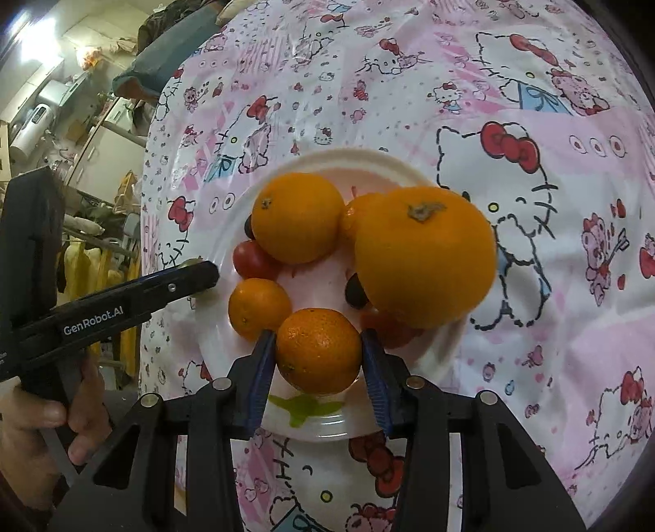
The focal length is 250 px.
Is pixel (416, 348) or is the small mandarin at pixel (318, 349) the farther one from the camera?
pixel (416, 348)
What is the distance between pixel (327, 392) and pixel (462, 127), measured point to point? Give it in centimeters. No need to be exact.
18
Quick sanity check: the largest orange at pixel (425, 257) more than 6 cm out from the camera?
Yes
I'm trying to tell which is farther from the camera, pixel (158, 122) or pixel (532, 253).
pixel (158, 122)
Is pixel (327, 392) or pixel (235, 378) the nearer one?
pixel (235, 378)
Give the depth of pixel (454, 80) relative to the camera. Give it in centimeters. No need to be exact.
14
The small mandarin at pixel (318, 349) is how far from the largest orange at pixel (425, 257)? Give it in centimeters. No need to be exact.
5
What's the depth to pixel (462, 127)? Give it in centimeters. No need to be exact.
13
